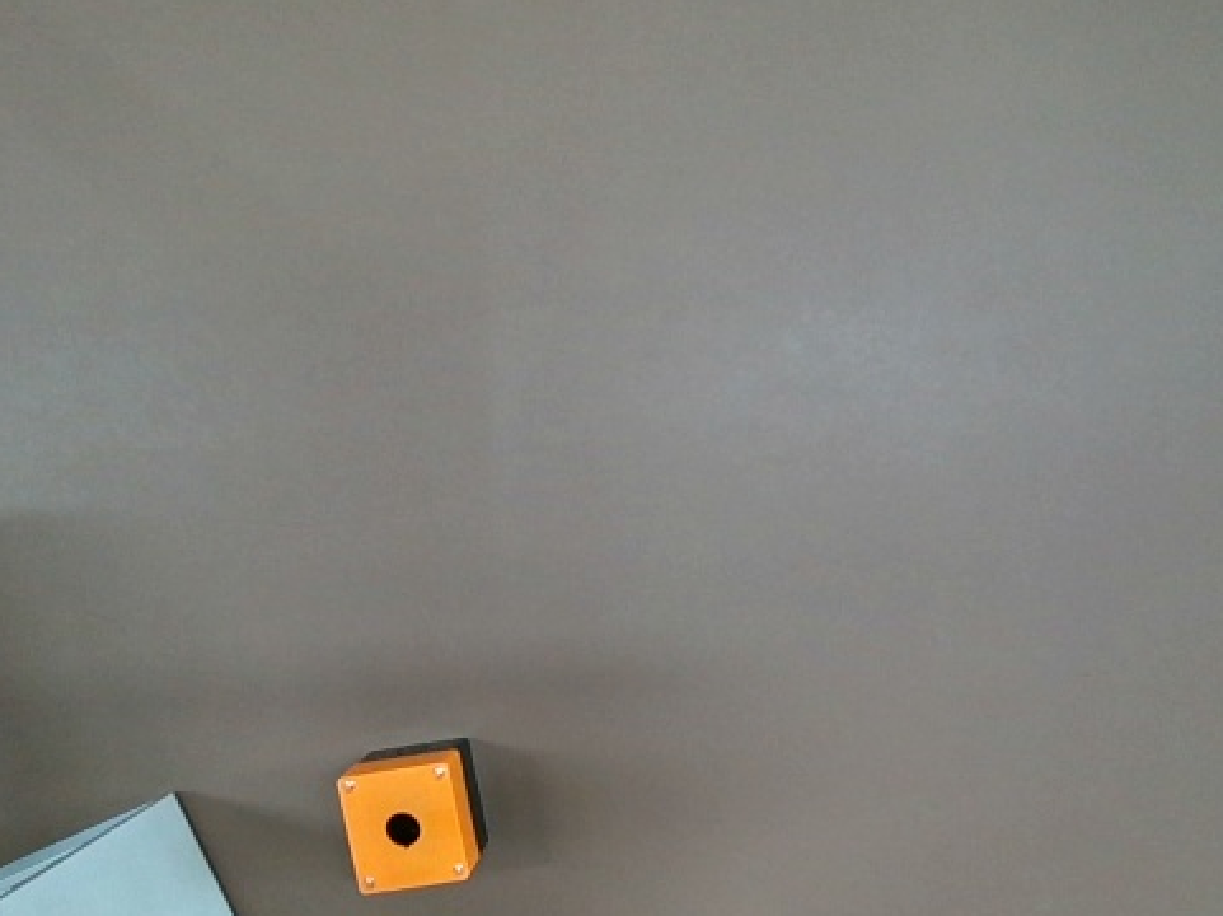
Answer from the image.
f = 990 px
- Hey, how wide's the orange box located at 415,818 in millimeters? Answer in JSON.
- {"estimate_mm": 83}
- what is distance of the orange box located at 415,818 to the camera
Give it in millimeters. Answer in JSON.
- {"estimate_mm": 611}
